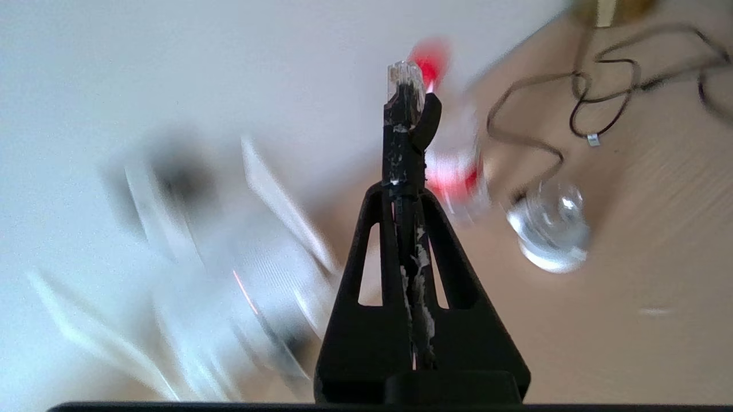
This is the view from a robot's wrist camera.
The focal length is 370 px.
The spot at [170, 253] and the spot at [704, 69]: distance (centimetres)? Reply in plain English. Measured in 3D, the distance from the spot at [170, 253] to the spot at [704, 69] is 73.3 centimetres.
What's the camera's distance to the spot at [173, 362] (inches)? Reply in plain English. From the lens, the spot at [173, 362] is about 18.7 inches away.
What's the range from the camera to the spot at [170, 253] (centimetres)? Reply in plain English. Along the camera's viewing axis, the spot at [170, 253] is 52.7 centimetres out.
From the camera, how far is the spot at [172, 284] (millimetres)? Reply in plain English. The range from the camera to the spot at [172, 284] is 521 millimetres.
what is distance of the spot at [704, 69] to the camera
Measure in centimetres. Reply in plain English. The distance from the camera to the spot at [704, 69] is 44.6 centimetres.
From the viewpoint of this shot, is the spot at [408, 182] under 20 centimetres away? yes
